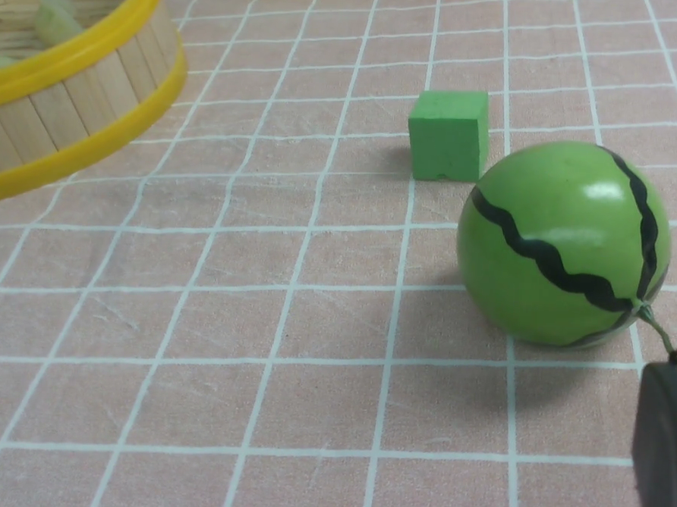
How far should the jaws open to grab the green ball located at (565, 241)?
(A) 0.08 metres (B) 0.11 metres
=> A
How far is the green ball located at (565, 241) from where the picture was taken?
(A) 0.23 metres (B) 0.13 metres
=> A
